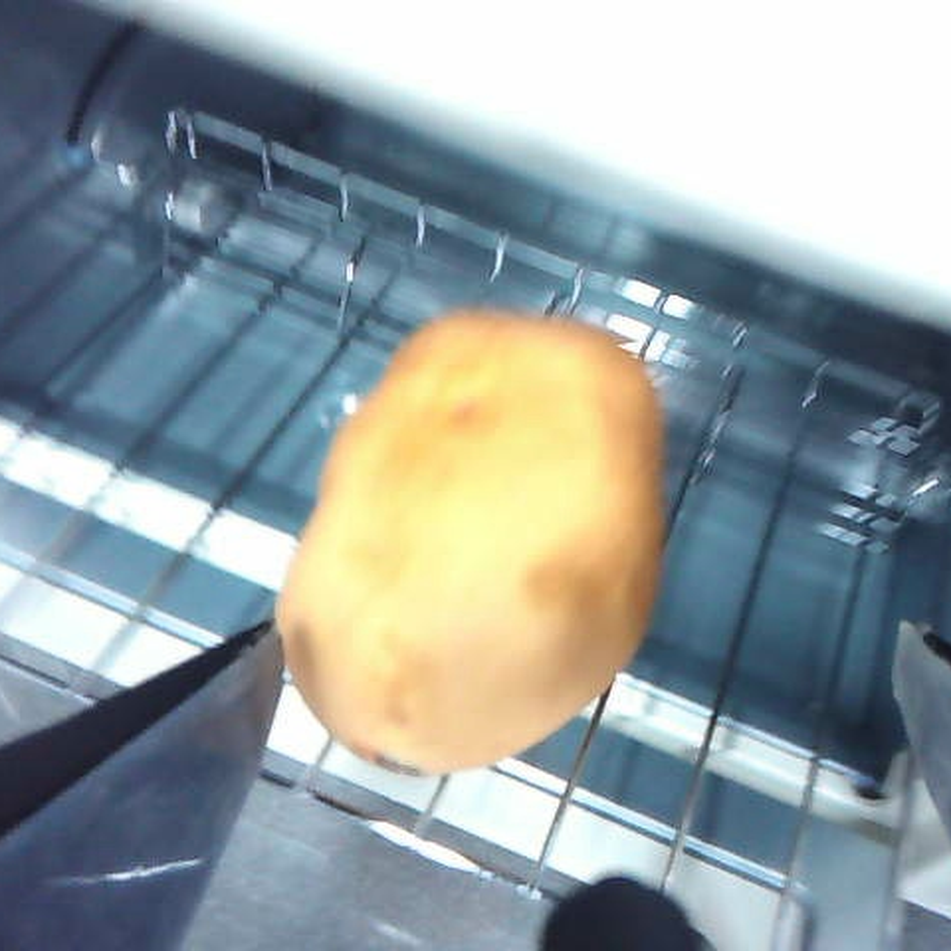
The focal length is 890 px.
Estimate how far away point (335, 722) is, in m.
0.125
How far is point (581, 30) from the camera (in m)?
0.112
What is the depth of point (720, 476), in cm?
29.4
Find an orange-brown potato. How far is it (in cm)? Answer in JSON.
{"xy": [468, 593], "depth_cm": 12.8}
